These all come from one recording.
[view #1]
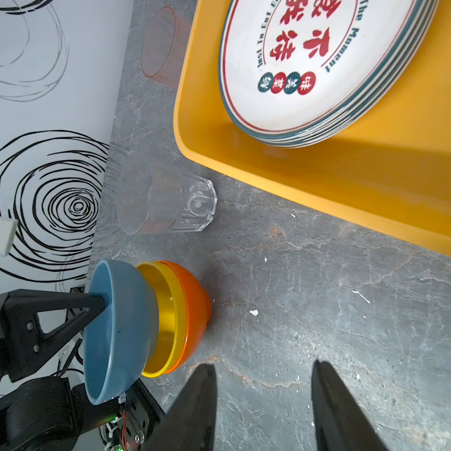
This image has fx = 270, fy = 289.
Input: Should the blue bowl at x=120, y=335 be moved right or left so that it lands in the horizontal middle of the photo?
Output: right
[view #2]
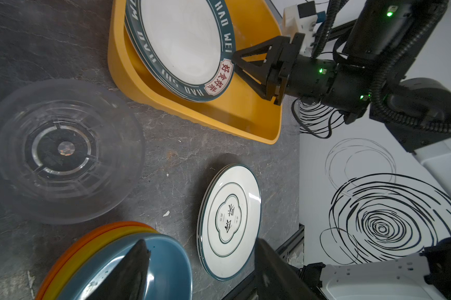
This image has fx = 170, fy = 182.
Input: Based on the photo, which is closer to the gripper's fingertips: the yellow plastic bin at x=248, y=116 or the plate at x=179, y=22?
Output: the plate
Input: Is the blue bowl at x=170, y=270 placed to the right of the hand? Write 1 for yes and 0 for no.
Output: 0
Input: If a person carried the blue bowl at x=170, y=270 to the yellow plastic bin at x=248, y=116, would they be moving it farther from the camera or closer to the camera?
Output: farther
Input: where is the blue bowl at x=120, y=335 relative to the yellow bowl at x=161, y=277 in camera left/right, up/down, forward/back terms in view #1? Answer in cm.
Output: left 1.3 centimeters / down 3.4 centimeters / back 6.1 centimeters
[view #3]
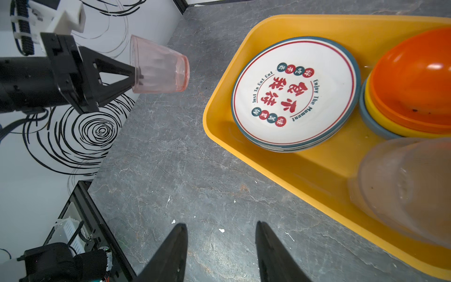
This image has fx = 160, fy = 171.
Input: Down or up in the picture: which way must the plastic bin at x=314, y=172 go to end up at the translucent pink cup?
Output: up
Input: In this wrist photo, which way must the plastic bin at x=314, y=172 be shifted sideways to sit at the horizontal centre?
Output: left
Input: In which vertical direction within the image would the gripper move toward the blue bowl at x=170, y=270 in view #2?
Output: down
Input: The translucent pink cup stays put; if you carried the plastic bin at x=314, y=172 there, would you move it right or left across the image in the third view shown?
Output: left
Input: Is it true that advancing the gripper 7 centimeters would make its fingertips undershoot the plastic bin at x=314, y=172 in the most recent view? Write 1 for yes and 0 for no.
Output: 1
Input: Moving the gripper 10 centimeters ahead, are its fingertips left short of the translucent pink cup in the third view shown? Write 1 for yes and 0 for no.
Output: 1
